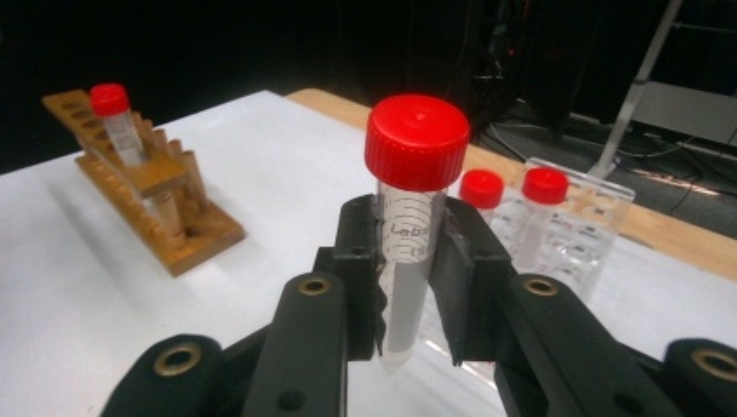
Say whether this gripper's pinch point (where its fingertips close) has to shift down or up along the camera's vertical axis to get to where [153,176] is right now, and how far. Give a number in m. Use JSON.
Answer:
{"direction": "up", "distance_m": 0.029}

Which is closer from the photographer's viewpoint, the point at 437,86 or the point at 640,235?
the point at 640,235

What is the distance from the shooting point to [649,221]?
38.9 centimetres

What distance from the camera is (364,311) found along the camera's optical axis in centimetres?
7.6

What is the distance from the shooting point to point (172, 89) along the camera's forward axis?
43.03 inches

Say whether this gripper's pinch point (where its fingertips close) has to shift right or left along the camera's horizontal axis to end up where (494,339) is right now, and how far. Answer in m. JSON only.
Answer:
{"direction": "right", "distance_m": 0.017}

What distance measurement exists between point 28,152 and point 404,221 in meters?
1.093

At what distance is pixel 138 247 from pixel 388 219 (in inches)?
12.85

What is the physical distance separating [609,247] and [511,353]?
8.03 inches

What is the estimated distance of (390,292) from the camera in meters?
0.094

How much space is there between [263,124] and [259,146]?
6.5cm

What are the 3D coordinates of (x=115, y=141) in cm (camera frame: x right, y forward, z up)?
(-17.8, 26.6, 4.7)

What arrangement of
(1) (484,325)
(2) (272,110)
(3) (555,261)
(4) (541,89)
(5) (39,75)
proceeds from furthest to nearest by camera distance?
1. (4) (541,89)
2. (5) (39,75)
3. (2) (272,110)
4. (3) (555,261)
5. (1) (484,325)

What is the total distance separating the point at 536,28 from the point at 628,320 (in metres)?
1.903

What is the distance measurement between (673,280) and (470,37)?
130.0 cm

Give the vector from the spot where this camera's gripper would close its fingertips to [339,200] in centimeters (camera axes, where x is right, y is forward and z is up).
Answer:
(-3.7, 27.2, 1.4)

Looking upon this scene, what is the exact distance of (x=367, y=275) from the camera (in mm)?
72

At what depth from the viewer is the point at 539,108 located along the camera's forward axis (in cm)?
173.3

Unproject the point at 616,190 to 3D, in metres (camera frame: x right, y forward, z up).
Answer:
(0.181, 0.274, 0.013)

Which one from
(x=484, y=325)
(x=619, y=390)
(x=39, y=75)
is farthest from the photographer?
(x=39, y=75)

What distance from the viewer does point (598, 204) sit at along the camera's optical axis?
265 mm

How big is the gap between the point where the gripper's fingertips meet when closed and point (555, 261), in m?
0.152

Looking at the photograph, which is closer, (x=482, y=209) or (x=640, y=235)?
(x=482, y=209)

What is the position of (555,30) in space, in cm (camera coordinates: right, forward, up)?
(80.0, 160.2, 75.8)

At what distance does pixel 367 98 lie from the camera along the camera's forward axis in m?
1.634

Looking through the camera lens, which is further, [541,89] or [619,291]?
[541,89]

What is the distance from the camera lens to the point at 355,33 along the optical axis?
61.26 inches
